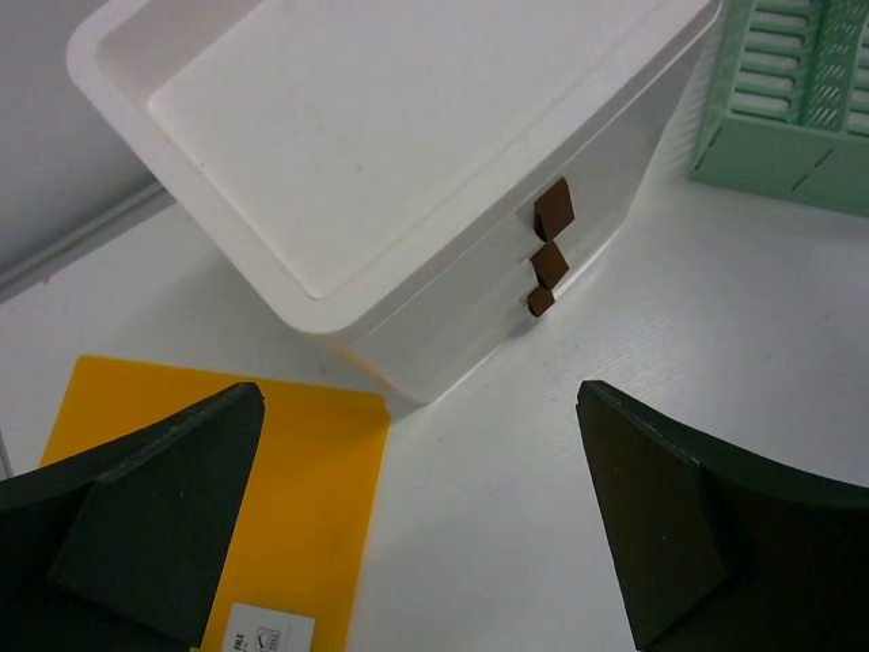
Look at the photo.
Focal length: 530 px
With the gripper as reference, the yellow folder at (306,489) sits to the left.
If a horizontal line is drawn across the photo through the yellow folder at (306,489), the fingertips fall above it.
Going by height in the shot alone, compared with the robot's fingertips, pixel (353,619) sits lower.
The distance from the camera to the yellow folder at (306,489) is 0.44 m.
